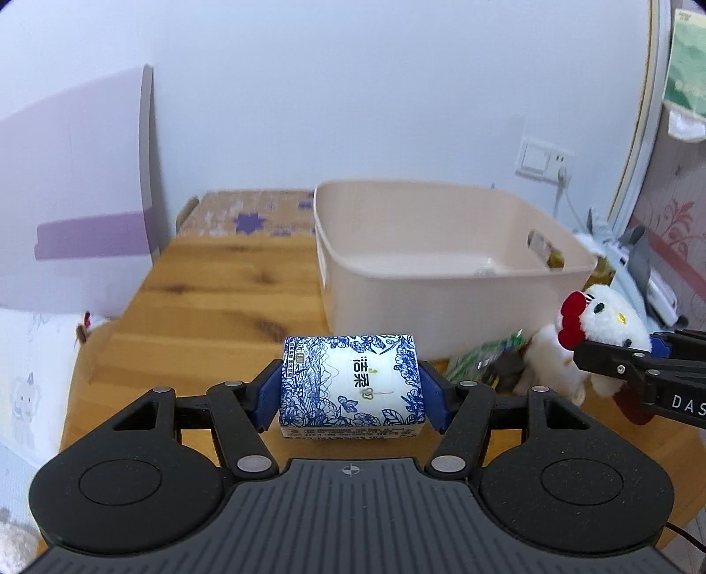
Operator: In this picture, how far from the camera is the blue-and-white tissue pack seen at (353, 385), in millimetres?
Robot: 134 mm
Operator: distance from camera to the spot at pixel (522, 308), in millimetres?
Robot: 275 mm
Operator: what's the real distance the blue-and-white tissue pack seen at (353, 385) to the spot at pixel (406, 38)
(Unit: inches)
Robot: 24.7 in
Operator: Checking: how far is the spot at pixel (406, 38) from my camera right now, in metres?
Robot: 0.483 m
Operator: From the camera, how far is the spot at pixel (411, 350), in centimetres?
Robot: 14.5 cm
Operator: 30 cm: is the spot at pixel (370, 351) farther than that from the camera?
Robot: no
